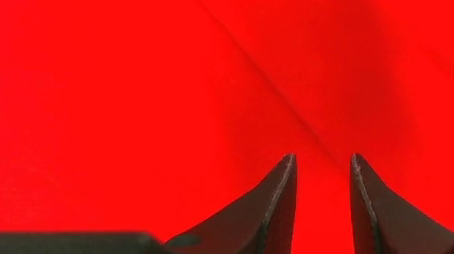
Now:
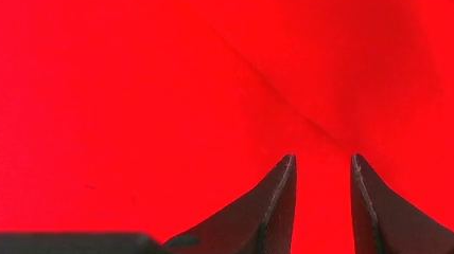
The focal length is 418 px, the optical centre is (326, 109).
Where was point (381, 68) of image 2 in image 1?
out of view
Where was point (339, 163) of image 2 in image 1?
out of view
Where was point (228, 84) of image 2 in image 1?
[333, 201]
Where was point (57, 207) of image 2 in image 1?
out of view
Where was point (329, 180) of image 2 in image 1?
out of view
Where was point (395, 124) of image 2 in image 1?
out of view
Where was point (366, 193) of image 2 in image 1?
on the gripper
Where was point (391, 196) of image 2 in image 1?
on the gripper
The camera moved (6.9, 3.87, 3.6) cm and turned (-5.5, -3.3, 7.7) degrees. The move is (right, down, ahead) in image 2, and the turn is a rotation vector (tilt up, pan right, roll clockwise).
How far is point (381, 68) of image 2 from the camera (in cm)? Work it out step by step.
Same point in image 1: out of view, so can't triangulate
Depth ≈ 19.4 cm
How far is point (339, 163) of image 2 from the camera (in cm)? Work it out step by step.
Same point in image 1: out of view, so can't triangulate
Depth ≈ 21.1 cm
